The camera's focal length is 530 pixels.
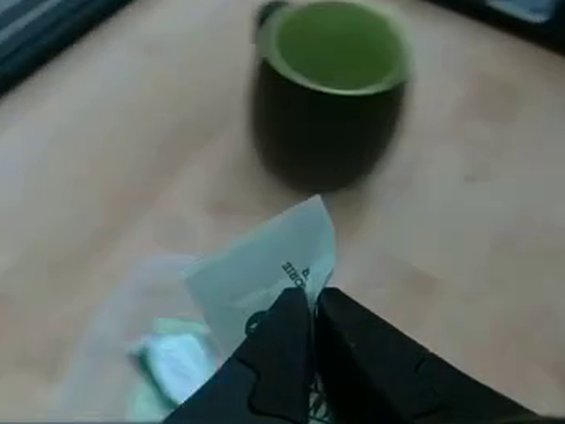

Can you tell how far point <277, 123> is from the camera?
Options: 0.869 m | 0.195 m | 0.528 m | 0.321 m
0.321 m
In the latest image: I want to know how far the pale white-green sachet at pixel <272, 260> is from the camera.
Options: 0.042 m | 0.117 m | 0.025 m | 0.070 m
0.117 m
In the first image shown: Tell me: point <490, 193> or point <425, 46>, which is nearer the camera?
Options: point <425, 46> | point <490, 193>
point <490, 193>
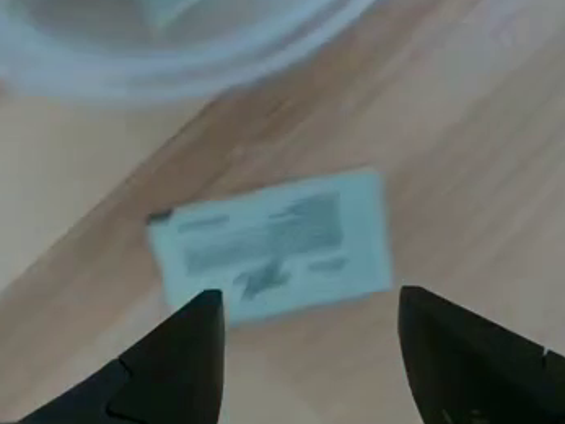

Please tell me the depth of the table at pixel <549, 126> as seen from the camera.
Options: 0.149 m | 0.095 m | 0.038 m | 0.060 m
0.149 m
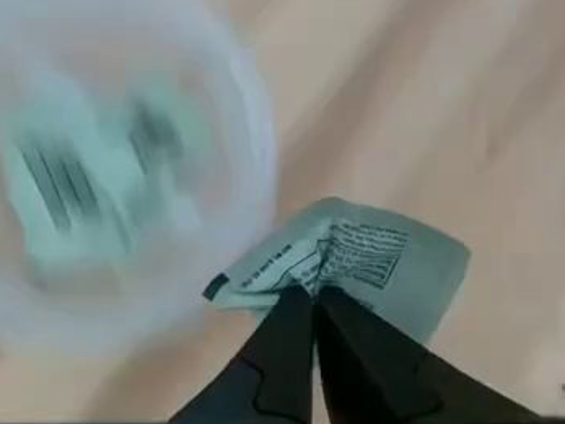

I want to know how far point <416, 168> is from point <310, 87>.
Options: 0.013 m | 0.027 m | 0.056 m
0.056 m
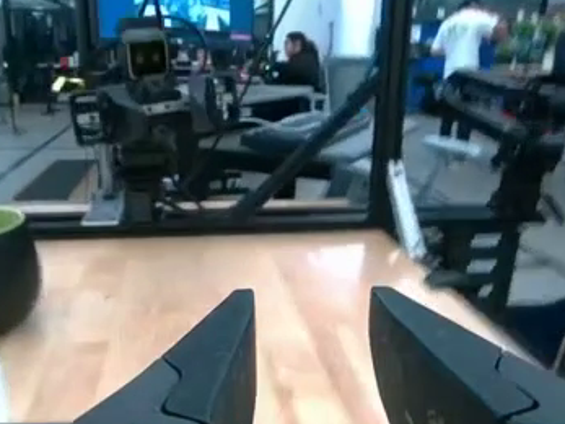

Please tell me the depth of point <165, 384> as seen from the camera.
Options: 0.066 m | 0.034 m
0.066 m
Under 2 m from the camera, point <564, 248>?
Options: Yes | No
No
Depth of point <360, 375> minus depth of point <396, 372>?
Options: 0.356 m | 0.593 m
0.356 m
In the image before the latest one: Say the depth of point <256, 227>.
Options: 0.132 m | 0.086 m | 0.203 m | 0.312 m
0.203 m
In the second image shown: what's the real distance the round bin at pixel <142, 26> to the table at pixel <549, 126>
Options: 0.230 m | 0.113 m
0.113 m
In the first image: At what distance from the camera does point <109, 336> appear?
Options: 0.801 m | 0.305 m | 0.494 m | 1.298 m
0.305 m
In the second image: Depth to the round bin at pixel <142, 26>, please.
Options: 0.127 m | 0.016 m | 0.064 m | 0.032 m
0.127 m
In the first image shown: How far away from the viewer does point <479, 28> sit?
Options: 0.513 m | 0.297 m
0.513 m
